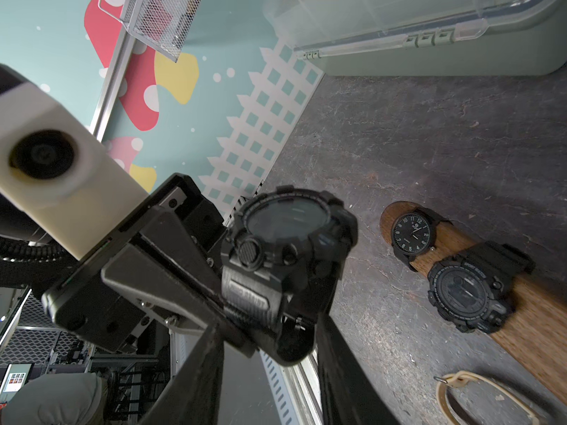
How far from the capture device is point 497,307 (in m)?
0.178

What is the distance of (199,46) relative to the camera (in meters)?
0.534

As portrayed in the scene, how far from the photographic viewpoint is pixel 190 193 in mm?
154

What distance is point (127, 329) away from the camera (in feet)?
0.466

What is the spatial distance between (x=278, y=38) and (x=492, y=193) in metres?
0.562

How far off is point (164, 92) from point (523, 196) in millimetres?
658

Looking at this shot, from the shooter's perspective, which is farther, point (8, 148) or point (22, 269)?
point (22, 269)

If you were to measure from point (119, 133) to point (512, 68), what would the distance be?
0.711 metres

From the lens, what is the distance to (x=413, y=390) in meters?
0.289

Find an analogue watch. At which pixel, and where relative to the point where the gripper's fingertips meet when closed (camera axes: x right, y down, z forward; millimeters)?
(412, 234), offset (133, -28, 151)

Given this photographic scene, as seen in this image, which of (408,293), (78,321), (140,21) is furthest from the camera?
(140,21)

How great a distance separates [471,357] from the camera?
261 millimetres

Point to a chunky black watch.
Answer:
(284, 221)

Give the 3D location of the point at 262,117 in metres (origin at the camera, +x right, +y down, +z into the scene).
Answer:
(-0.064, -0.258, 0.680)

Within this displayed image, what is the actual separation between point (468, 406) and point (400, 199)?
0.225 m

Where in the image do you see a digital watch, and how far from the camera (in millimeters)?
[465,293], 198 millimeters

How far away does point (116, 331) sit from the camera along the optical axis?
0.137 meters

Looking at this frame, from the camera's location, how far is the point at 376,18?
1.003 ft

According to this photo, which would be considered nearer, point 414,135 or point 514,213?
point 514,213

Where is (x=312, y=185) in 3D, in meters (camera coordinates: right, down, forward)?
(0.059, -0.057, 0.527)
